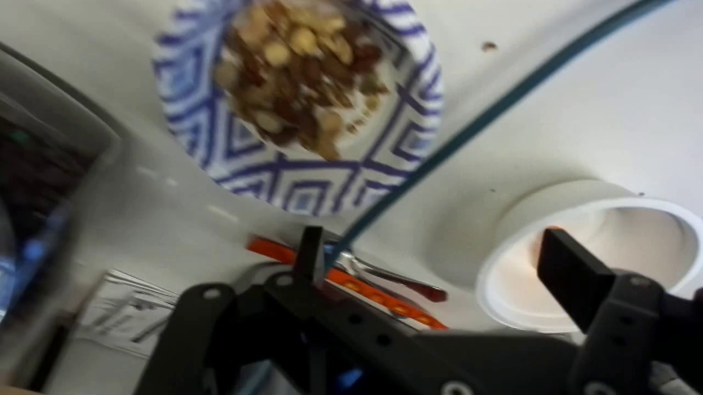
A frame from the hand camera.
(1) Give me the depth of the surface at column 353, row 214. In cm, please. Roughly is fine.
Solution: The camera is 32 centimeters from the surface at column 353, row 214.
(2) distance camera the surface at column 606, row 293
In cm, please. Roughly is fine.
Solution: I'd say 12 centimeters.
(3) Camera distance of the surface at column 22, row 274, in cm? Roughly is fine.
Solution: Close to 17 centimeters.
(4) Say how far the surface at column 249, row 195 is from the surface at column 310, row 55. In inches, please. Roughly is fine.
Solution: Straight line: 4 inches.
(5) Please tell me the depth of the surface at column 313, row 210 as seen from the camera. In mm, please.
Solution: About 267 millimeters from the camera.
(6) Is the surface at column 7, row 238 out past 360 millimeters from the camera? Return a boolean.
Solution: false
